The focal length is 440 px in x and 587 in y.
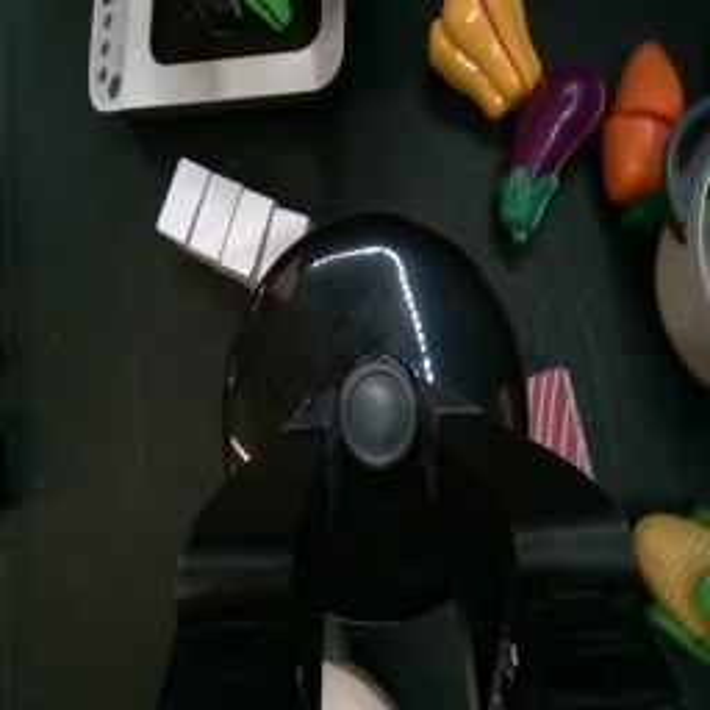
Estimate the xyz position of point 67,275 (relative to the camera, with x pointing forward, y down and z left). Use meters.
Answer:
(0.298, -0.042, 0.198)

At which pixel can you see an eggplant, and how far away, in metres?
(556, 126), 0.244 metres

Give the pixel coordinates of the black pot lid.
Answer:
[375,361]

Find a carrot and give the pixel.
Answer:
(647, 98)

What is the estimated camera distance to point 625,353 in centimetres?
24.9

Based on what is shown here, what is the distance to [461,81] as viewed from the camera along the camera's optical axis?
0.265 metres

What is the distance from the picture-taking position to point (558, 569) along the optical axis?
71mm

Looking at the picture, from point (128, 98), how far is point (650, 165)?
1.019 ft

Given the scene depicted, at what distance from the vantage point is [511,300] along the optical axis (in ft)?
0.856

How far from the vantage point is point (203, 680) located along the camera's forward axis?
0.218ft

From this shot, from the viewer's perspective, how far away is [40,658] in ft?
0.860

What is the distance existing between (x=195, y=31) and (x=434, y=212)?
7.07 inches

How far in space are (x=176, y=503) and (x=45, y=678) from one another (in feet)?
0.358

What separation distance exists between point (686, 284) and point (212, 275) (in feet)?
0.876

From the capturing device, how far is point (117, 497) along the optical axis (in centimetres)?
27.1

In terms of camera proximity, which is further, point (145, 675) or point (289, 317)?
point (145, 675)

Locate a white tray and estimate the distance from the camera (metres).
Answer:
[223,42], 0.280 metres

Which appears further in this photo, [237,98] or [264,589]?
[237,98]

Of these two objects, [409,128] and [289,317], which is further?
[409,128]

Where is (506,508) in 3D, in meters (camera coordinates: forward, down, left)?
(0.077, 0.020, -0.027)

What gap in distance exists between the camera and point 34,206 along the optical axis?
0.309m
